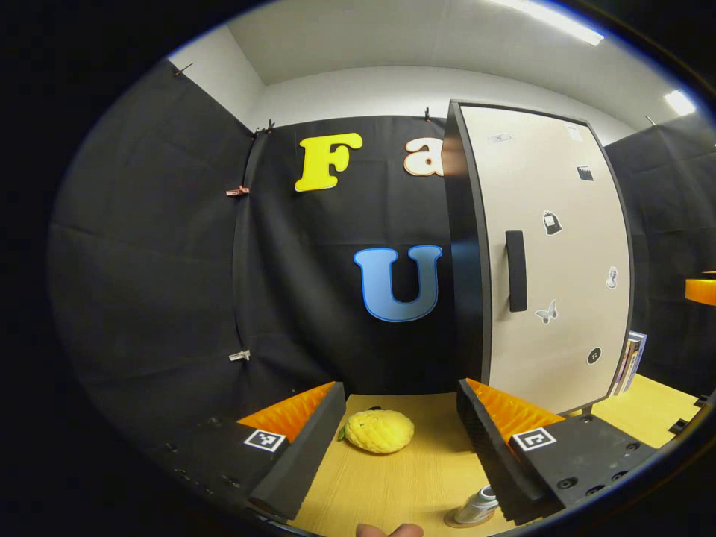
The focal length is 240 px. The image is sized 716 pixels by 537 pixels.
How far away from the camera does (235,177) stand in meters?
0.796

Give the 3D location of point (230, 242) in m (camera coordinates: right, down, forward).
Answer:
(-0.478, -0.107, 0.794)

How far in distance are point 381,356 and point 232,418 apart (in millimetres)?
631

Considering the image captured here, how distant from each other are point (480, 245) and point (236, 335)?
83.2 cm

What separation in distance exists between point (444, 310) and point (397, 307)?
0.555 feet

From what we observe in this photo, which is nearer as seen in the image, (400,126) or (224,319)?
(224,319)

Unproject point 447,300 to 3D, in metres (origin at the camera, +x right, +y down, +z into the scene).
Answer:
(0.311, 0.131, 0.789)

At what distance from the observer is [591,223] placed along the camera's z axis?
31.5 cm

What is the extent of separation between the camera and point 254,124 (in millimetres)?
891

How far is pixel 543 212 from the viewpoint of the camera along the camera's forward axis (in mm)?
337

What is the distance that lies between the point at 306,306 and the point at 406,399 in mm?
532

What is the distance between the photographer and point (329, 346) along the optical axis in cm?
83.2

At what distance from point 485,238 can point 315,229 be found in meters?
0.614

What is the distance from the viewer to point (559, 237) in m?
0.334

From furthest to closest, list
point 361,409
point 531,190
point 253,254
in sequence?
point 253,254 → point 361,409 → point 531,190

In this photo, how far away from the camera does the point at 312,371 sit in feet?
2.740

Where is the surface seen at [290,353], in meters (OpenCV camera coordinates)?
(-0.271, 0.362, 0.841)

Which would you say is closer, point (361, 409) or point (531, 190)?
point (531, 190)

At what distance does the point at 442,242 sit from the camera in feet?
2.641

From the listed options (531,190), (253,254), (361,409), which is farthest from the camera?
(253,254)

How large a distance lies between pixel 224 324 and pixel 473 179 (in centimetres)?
86.2

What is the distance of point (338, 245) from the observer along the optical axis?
83.8 centimetres

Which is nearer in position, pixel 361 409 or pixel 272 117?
pixel 361 409
